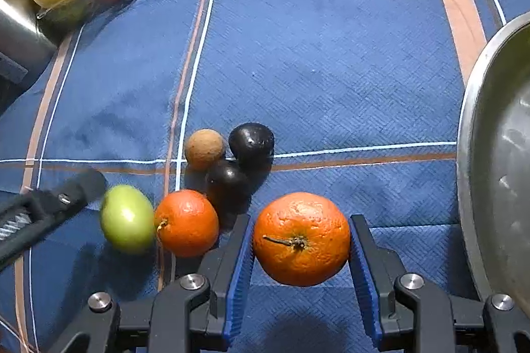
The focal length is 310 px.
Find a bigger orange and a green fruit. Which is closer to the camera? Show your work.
Bigger orange: pixel (300, 233), depth ≈ 10.3 cm
Green fruit: pixel (125, 215), depth ≈ 15.3 cm
Comparison: 10.3 < 15.3
Closer: bigger orange
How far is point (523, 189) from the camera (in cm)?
14.5
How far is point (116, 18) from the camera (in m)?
0.288
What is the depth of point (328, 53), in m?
0.201
